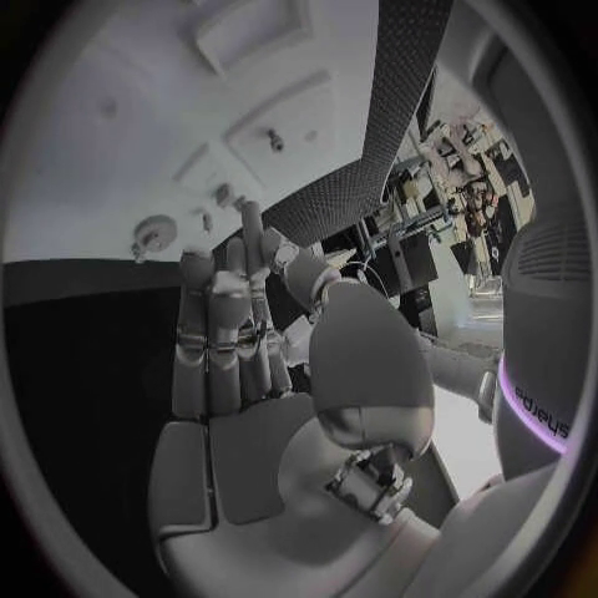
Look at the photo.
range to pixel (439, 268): 253.2 centimetres
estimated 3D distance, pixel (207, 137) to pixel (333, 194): 30.7 centimetres
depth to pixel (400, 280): 115.6 centimetres
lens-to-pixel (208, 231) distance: 20.9 centimetres
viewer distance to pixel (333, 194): 36.1 centimetres
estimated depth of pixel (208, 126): 10.9 centimetres
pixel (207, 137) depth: 11.9 centimetres
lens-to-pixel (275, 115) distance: 12.7 centimetres
